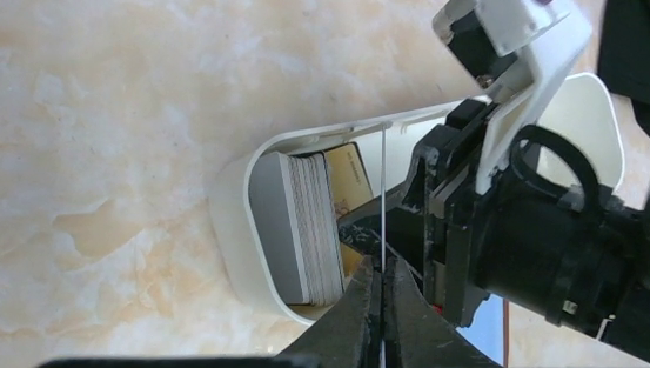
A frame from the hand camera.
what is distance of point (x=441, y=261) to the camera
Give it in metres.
0.217 metres
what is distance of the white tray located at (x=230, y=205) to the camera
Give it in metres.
0.277 metres
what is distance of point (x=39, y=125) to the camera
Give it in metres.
0.287 metres
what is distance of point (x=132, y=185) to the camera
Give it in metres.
0.304 metres
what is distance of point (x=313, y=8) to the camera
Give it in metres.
0.376 metres
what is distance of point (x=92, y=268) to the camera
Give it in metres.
0.288 metres
